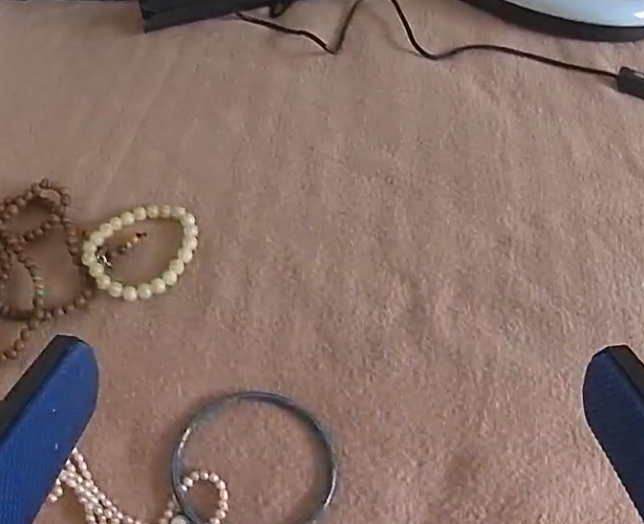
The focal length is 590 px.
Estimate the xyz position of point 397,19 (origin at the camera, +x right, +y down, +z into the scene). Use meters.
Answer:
(0.056, -0.178, 0.407)

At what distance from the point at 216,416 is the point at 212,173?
0.14 meters

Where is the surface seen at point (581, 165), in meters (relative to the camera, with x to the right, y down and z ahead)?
(0.157, -0.054, 0.328)

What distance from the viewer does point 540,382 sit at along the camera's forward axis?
0.848 feet

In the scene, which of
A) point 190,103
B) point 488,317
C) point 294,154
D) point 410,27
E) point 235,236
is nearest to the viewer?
point 488,317

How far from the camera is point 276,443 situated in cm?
24.9

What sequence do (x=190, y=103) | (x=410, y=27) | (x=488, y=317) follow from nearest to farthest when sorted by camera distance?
(x=488, y=317) → (x=190, y=103) → (x=410, y=27)

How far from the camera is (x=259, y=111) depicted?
0.36m

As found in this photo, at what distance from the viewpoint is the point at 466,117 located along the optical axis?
0.35 metres

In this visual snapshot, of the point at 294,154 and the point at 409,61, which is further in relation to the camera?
the point at 409,61

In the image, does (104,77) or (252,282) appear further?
(104,77)

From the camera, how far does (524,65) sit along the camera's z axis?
380 millimetres

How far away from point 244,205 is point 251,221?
12mm

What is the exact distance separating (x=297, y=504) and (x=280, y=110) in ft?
0.77

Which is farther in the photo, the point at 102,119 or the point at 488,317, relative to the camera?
the point at 102,119

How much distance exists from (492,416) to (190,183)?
20.4 centimetres

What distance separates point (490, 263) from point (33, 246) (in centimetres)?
25.0

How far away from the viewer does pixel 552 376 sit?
0.26 meters

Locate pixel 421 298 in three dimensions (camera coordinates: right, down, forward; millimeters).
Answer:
(49, 19, 286)

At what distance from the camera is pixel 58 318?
0.930 ft

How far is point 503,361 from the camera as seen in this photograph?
0.871 feet

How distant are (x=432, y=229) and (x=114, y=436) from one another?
19.0 centimetres

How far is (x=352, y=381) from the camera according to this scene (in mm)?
264
